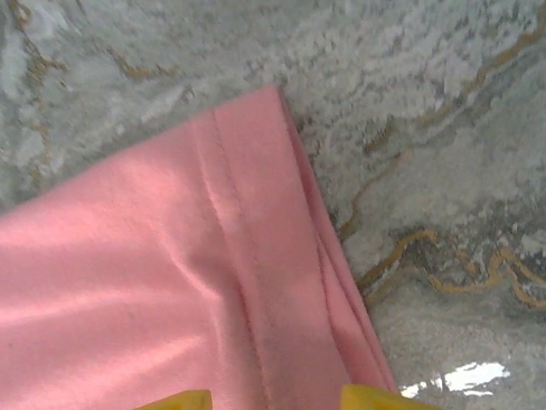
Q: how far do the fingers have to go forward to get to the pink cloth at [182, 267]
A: about 36 mm
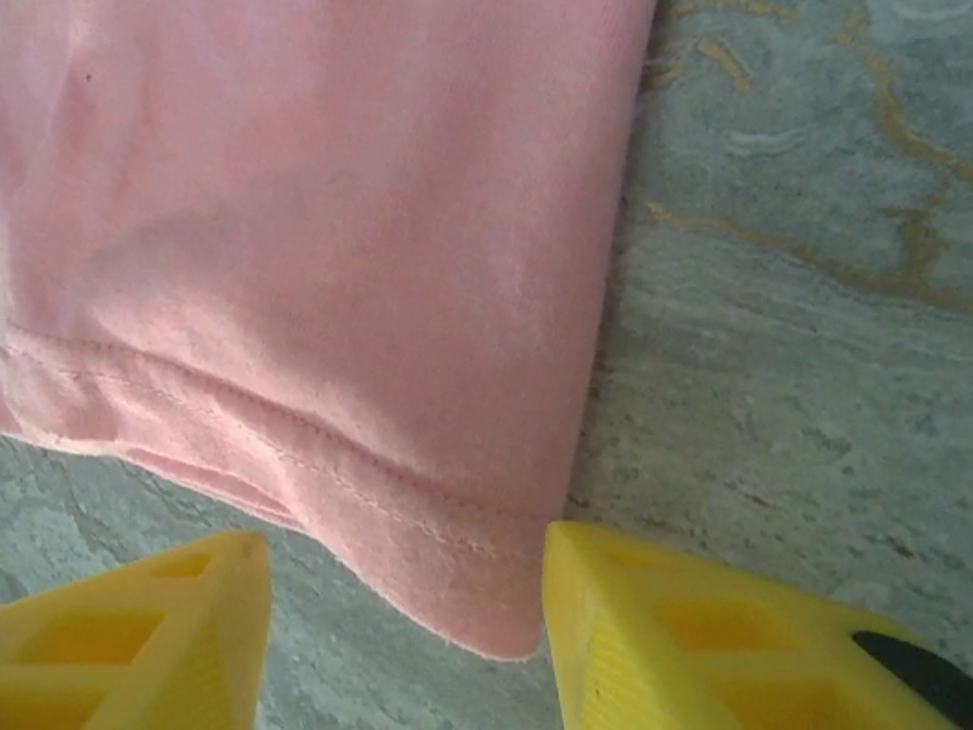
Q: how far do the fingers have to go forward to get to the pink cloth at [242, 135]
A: about 52 mm
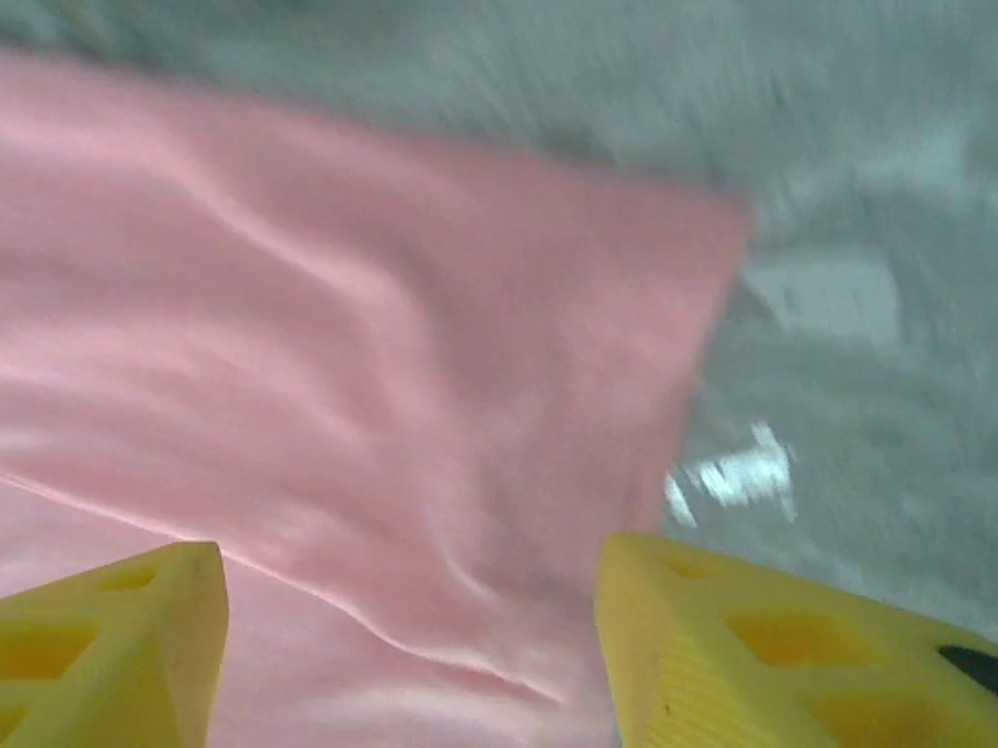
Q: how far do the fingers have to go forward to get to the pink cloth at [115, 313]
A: about 89 mm
